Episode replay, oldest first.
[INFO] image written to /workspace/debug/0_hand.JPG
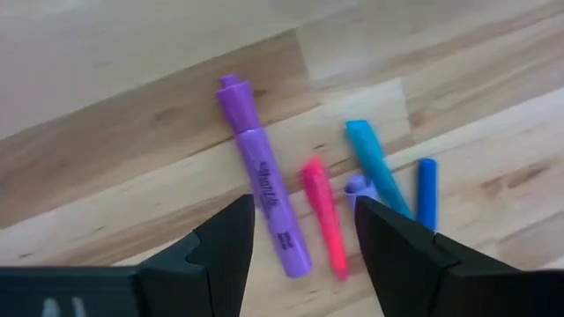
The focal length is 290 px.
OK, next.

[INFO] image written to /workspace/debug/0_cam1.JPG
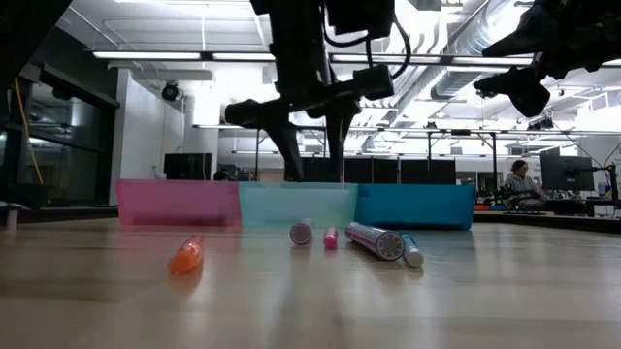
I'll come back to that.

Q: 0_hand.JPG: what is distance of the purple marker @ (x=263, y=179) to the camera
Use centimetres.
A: ~15.5 centimetres
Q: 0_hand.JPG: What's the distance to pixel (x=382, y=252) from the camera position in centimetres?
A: ~8.5 centimetres
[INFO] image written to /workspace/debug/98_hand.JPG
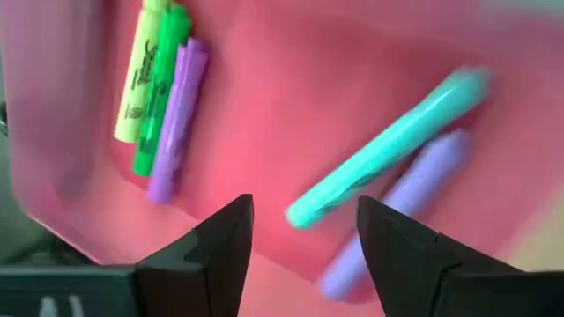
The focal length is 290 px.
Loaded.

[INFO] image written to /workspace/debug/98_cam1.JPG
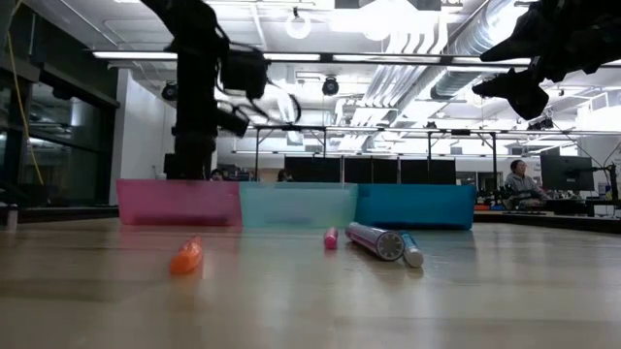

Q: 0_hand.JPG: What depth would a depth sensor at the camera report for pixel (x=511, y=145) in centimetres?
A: ~18.6 centimetres
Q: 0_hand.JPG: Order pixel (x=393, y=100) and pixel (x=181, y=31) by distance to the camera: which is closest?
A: pixel (x=181, y=31)
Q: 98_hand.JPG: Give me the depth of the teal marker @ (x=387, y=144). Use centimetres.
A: ~14.9 centimetres
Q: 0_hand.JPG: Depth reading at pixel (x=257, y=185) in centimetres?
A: ~15.9 centimetres
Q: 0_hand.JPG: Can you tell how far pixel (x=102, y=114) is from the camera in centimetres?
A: ~14.7 centimetres
